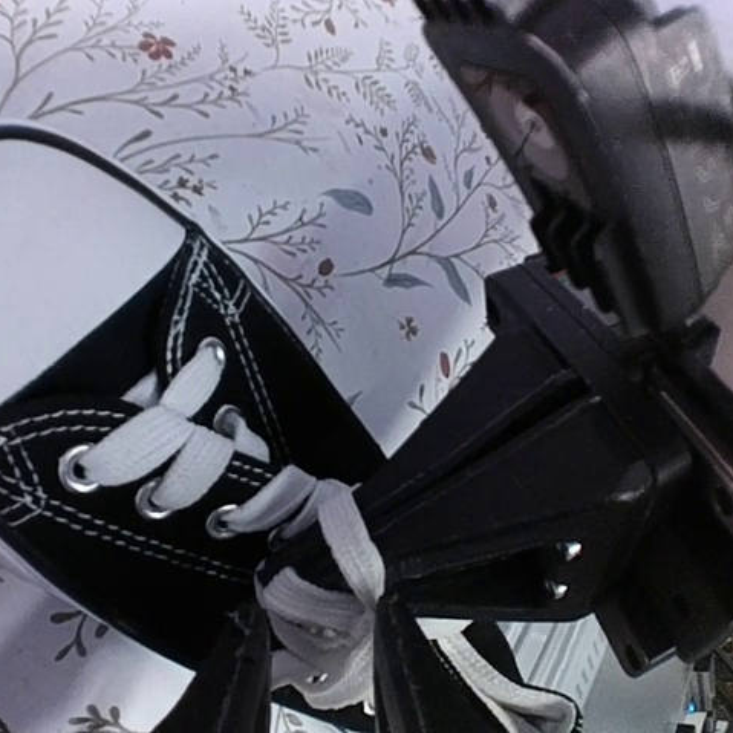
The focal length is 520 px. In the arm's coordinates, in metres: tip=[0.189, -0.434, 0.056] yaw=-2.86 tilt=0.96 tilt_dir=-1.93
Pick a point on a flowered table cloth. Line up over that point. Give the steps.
Flowered table cloth: pixel (303, 124)
Spot straight below the gripper: (203, 586)
Error right in the picture ≈ 0.030 m
Error up in the picture ≈ 0.163 m
Picture right, in the arm's axes = (cos(yaw), sin(yaw)) = (cos(-2.86), sin(-2.86)) = (-0.961, -0.278)
Picture up, in the arm's axes = (-sin(yaw), cos(yaw)) = (0.278, -0.961)
Move = error right × picture right + error up × picture up = 0.030 × (-0.961, -0.278) + 0.163 × (0.278, -0.961) = (0.016, -0.165) m
Target = tip + move = (0.189, -0.434) + (0.016, -0.165) = (0.205, -0.599) m
Length of the move = √(0.016² + (-0.165)²) = 0.166 m
Lined up before the move (within 0.02 m)? 0.166 ≥ 0.02, so no
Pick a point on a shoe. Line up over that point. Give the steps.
Shoe: pixel (92, 387)
Spot straight below the gripper: (203, 586)
Error right in the picture ≈ -0.043 m
Error up in the picture ≈ 0.043 m
Picture right, in the arm's axes = (cos(yaw), sin(yaw)) = (cos(-2.86), sin(-2.86)) = (-0.961, -0.278)
Picture up, in the arm's axes = (-sin(yaw), cos(yaw)) = (0.278, -0.961)
Move = error right × picture right + error up × picture up = -0.043 × (-0.961, -0.278) + 0.043 × (0.278, -0.961) = (0.053, -0.029) m
Target = tip + move = (0.189, -0.434) + (0.053, -0.029) = (0.242, -0.463) m
Length of the move = √(0.053² + (-0.029)²) = 0.060 m
Lined up before the move (within 0.02 m)? 0.060 ≥ 0.02, so no
